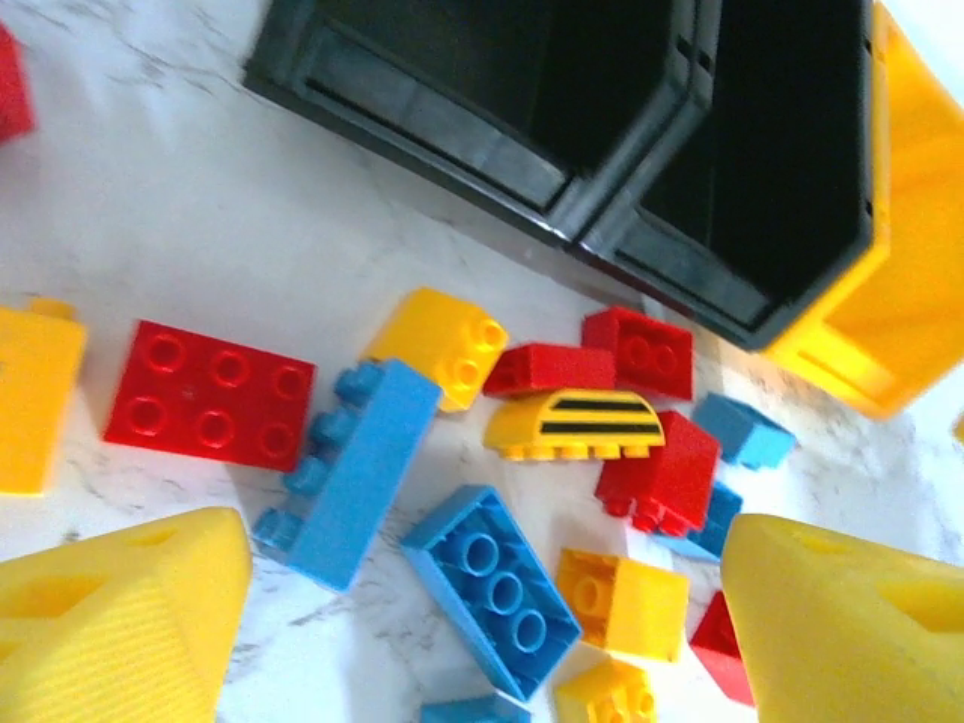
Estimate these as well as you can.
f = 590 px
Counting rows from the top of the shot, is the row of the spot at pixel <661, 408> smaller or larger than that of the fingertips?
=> Smaller
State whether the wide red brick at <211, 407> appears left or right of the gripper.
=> Left
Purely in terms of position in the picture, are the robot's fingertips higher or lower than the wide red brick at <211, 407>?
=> Lower
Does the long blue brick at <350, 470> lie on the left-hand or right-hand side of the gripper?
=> Left
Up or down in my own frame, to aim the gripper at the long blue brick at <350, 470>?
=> Down
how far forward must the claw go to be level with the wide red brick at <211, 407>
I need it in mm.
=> Approximately 57 mm
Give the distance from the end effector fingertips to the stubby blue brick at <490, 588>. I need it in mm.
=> Approximately 103 mm
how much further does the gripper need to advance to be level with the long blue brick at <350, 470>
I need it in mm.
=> Approximately 55 mm
